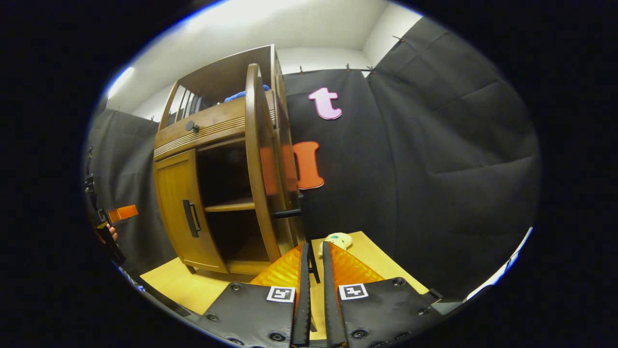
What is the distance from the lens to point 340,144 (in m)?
0.96

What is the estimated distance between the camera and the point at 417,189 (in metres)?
0.72

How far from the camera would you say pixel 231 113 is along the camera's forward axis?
41.0cm

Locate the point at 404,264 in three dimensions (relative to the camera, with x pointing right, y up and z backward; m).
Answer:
(0.626, -0.651, -0.724)

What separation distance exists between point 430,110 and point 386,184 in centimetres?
59.2

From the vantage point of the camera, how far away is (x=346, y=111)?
0.96m

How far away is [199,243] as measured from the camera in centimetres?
41.1

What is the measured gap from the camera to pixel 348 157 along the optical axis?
95.5cm

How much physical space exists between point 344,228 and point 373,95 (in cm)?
111.2

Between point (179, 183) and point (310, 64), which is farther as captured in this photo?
point (310, 64)

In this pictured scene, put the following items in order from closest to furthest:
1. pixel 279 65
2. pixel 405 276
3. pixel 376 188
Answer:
pixel 405 276, pixel 279 65, pixel 376 188

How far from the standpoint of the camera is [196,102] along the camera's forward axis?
2.007 ft

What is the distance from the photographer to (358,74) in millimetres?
955

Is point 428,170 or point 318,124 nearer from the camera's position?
point 428,170

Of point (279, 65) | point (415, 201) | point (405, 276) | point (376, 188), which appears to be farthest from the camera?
point (376, 188)

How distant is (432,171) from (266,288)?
87.0cm

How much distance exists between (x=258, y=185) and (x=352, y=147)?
0.90m

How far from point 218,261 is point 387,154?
110.4 cm

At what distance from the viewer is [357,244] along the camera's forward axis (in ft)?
2.48

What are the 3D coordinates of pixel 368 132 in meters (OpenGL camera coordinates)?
(0.384, 0.343, -0.934)

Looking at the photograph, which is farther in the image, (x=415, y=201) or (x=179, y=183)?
(x=415, y=201)

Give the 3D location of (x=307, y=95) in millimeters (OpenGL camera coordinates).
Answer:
(-21, 674, -970)

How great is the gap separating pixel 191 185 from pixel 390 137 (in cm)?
109.2
